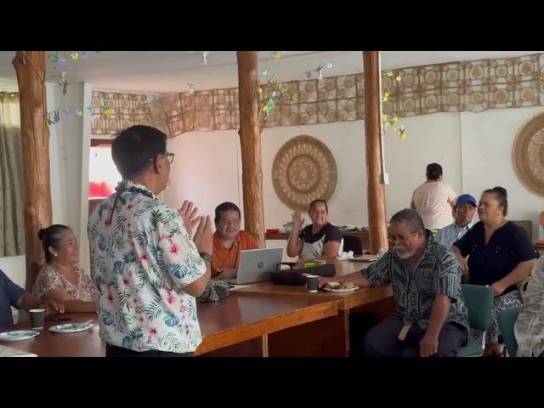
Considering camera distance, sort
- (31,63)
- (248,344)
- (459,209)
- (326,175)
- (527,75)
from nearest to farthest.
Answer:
1. (248,344)
2. (31,63)
3. (459,209)
4. (527,75)
5. (326,175)

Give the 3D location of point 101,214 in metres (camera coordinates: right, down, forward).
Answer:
(-0.60, 0.04, 2.71)

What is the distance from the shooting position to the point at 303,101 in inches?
387

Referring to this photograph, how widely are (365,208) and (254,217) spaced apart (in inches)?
110

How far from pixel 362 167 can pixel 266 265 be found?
4740 millimetres

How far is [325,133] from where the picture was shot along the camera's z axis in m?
9.73

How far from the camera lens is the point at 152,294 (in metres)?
2.62

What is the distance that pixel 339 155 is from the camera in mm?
9633

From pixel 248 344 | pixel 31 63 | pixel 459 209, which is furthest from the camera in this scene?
pixel 459 209

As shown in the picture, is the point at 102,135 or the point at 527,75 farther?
the point at 102,135

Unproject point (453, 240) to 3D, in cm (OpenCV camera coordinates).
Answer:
(153, 31, 649)

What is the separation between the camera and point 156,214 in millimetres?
2596

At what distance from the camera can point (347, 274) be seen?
4973mm

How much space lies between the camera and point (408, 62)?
853 centimetres

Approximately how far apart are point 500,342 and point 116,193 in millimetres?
3074

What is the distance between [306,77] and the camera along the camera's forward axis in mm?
9602

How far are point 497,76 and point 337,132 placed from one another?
215cm

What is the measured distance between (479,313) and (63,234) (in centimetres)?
242

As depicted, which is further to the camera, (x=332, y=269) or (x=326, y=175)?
(x=326, y=175)

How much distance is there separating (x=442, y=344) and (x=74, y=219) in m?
5.94

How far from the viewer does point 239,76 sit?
6961 mm

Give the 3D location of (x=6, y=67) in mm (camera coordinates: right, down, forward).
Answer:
(-2648, -1360, 7680)

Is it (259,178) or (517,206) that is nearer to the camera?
(259,178)
